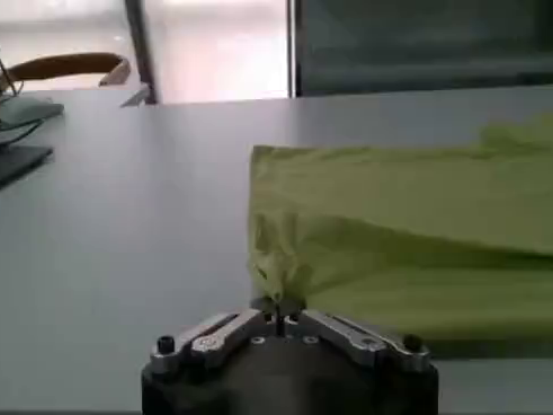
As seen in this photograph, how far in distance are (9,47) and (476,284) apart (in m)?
2.208

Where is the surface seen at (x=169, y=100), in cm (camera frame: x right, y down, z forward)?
(-53.5, -53.0, 182.5)

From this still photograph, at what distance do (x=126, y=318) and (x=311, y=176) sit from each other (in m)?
0.229

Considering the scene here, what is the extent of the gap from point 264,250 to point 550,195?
0.824ft

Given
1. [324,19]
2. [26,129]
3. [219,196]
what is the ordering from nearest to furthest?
[219,196]
[26,129]
[324,19]

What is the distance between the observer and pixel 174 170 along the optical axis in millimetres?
426

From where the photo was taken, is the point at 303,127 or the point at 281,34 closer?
the point at 303,127

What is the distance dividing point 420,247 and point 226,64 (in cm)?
165.8

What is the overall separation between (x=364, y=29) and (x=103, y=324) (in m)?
1.500

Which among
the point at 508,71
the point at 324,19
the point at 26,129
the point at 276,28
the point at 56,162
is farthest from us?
the point at 276,28

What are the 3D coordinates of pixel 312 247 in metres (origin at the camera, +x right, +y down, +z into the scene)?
(0.026, 0.029, 0.273)

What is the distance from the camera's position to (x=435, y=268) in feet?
0.803

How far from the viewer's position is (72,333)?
223 millimetres

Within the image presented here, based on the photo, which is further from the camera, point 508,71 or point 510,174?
point 508,71

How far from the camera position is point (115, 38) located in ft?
5.558

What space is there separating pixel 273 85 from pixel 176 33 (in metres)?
0.498

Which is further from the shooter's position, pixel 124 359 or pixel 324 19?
pixel 324 19

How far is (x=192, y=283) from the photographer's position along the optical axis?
260 mm

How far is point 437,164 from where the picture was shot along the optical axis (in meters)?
0.409

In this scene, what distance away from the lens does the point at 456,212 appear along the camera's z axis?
0.315m

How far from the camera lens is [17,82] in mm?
1592

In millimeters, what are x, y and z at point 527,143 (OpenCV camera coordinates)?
(287, -73, 441)

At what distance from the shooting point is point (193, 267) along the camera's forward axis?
275 millimetres
